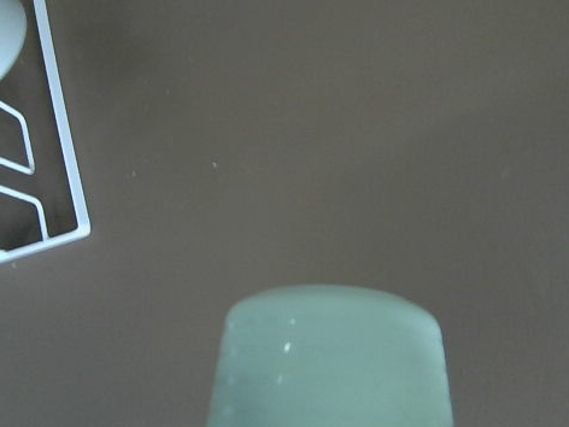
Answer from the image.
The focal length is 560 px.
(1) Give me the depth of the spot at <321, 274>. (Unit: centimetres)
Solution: 35.3 centimeters
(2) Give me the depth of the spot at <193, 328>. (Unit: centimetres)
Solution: 36.1 centimeters
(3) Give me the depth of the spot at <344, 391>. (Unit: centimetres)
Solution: 16.2 centimeters
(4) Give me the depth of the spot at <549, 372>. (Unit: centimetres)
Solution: 32.8 centimeters
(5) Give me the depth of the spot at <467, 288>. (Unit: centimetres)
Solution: 34.0 centimeters
